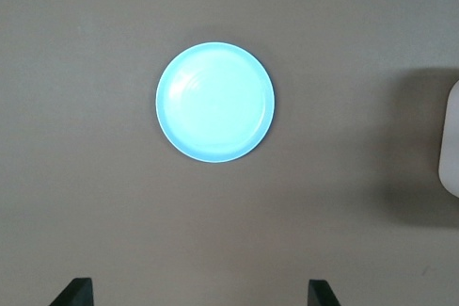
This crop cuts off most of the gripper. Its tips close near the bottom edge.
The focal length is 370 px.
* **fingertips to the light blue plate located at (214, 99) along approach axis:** 428 mm
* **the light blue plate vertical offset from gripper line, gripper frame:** up by 125 mm
